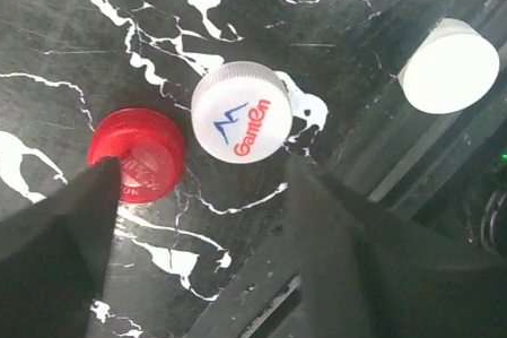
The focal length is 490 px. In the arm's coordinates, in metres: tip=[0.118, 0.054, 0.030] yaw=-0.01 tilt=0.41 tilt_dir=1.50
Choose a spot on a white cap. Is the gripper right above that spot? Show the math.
White cap: at (241, 109)
Where the gripper would land: (203, 151)
Error right in the picture ≈ 0.012 m
Error up in the picture ≈ 0.016 m
Picture right, in the arm's axes = (cos(yaw), sin(yaw)) = (cos(-0.01), sin(-0.01)) = (1.000, -0.010)
Picture up, in the arm's axes = (-sin(yaw), cos(yaw)) = (0.010, 1.000)
Move = error right × picture right + error up × picture up = 0.012 × (1.000, -0.010) + 0.016 × (0.010, 1.000) = (0.012, 0.016) m
New position = tip + move = (0.118, 0.054) + (0.012, 0.016) = (0.130, 0.070) m
Length of the move = √(0.012² + 0.016²) = 0.02000 m
Lined up (within 0.02 m)? 0.02000 ≥ 0.02, so no
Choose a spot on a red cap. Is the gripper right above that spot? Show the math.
Red cap: at (138, 137)
Where the gripper would land: (203, 151)
Error right in the picture ≈ -0.020 m
Error up in the picture ≈ 0.006 m
Picture right, in the arm's axes = (cos(yaw), sin(yaw)) = (cos(-0.01), sin(-0.01)) = (1.000, -0.010)
Picture up, in the arm's axes = (-sin(yaw), cos(yaw)) = (0.010, 1.000)
Move = error right × picture right + error up × picture up = -0.020 × (1.000, -0.010) + 0.006 × (0.010, 1.000) = (-0.020, 0.006) m
New position = tip + move = (0.118, 0.054) + (-0.020, 0.006) = (0.098, 0.060) m
Length of the move = √((-0.020)² + 0.006²) = 0.021 m
Lined up (within 0.02 m)? 0.021 ≥ 0.02, so no
